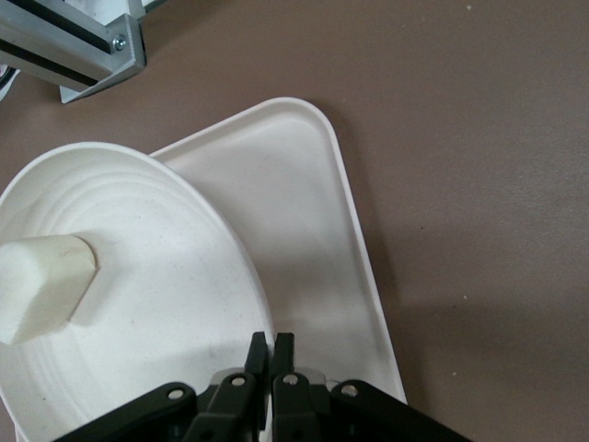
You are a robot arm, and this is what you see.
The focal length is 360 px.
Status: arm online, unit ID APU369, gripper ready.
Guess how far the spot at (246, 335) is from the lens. approx. 17.9cm
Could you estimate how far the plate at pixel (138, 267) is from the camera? approx. 20.6cm
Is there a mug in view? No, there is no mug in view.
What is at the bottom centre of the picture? A black gripper
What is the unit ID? APU369
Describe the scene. A round white plate with a pale, blocky item on it overlaps a white rectangular tray with rounded corners, all on a brown surface. A black gripper reaches in from the bottom edge. Part of a metal frame shows at the top left.
